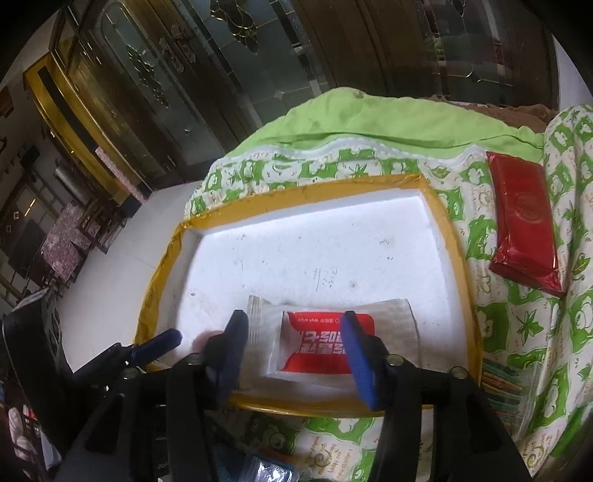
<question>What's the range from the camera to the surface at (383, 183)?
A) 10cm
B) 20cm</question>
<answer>B</answer>
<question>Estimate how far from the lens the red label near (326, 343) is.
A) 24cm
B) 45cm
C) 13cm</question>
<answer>C</answer>
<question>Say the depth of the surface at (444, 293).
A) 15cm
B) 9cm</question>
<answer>A</answer>
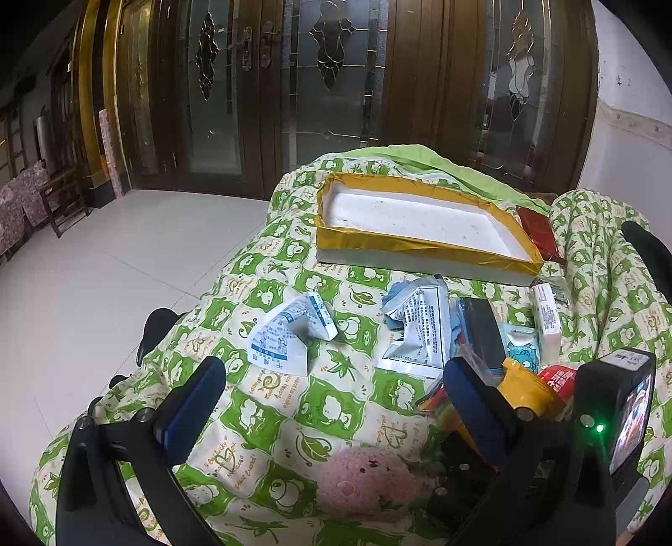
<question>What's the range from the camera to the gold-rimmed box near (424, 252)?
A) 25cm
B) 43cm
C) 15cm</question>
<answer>A</answer>
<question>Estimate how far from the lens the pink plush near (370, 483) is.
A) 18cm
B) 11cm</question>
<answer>B</answer>
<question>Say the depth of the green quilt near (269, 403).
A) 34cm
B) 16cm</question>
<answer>B</answer>
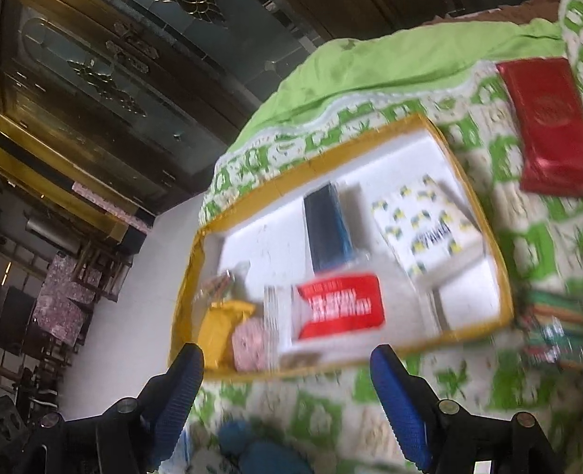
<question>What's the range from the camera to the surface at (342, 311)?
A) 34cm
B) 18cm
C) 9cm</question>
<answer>B</answer>
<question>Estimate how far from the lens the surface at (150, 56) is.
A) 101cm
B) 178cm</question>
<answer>A</answer>
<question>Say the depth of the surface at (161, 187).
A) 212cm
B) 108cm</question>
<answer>A</answer>
